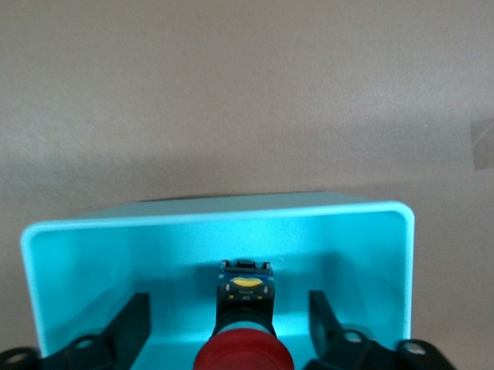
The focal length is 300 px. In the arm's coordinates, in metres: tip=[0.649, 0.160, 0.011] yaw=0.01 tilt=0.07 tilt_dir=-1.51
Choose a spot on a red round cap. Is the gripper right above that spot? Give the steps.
Red round cap: at (243, 357)
Spot straight below the gripper: (232, 285)
Offset right in the picture ≈ 0.009 m
Offset up in the picture ≈ 0.017 m (as if seen from straight overhead; perspective puts the point's pixel below the landing spot)
Picture right, in the arm's axes = (cos(yaw), sin(yaw)) = (cos(0.01), sin(0.01)) = (1.000, 0.010)
Picture up, in the arm's axes = (-sin(yaw), cos(yaw)) = (-0.010, 1.000)
Move = offset right × picture right + offset up × picture up = 0.009 × (1.000, 0.010) + 0.017 × (-0.010, 1.000) = (0.009, 0.017) m
New position = tip + move = (0.649, 0.160) + (0.009, 0.017) = (0.658, 0.177) m
Length of the move = √(0.009² + 0.017²) = 0.019 m
Lined up (within 0.02 m)? 0.019 < 0.02, so yes
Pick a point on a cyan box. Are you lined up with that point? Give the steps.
Cyan box: at (386, 247)
Spot straight below the gripper: (232, 285)
Offset right in the picture ≈ 0.068 m
Offset up in the picture ≈ 0.042 m
Picture right, in the arm's axes = (cos(yaw), sin(yaw)) = (cos(0.01), sin(0.01)) = (1.000, 0.010)
Picture up, in the arm's axes = (-sin(yaw), cos(yaw)) = (-0.010, 1.000)
Move = offset right × picture right + offset up × picture up = 0.068 × (1.000, 0.010) + 0.042 × (-0.010, 1.000) = (0.068, 0.043) m
New position = tip + move = (0.649, 0.160) + (0.068, 0.043) = (0.717, 0.203) m
Length of the move = √(0.068² + 0.043²) = 0.080 m
Lined up (within 0.02 m)? 0.080 ≥ 0.02, so no
